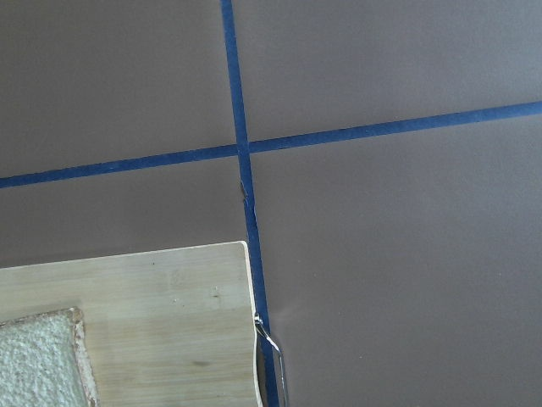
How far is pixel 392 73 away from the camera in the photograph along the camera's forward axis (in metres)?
0.337

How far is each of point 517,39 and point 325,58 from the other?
16.1 cm

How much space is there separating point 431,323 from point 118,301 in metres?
0.269

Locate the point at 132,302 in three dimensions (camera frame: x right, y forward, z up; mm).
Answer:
(-122, 341, -87)

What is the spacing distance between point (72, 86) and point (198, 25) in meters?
0.131

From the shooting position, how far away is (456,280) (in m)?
0.329

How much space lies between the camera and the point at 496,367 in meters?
0.324

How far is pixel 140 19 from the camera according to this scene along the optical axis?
0.361 m

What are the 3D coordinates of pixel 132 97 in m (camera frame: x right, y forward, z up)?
(-0.128, 0.359, 0.096)

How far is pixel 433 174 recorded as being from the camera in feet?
1.092

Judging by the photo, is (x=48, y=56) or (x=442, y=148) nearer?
(x=442, y=148)

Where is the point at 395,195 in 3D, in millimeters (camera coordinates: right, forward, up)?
(106, 335, 6)

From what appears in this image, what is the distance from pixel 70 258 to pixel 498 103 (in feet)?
1.314

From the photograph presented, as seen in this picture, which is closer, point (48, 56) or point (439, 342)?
point (439, 342)

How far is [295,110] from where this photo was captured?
1.130ft

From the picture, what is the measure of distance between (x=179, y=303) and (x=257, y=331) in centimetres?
7.2

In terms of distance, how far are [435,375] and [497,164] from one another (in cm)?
18.4

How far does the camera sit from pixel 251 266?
0.344m

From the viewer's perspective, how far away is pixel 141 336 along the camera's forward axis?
340 millimetres

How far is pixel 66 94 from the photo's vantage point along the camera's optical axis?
14.38 inches

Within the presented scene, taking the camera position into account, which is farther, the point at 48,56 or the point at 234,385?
the point at 48,56
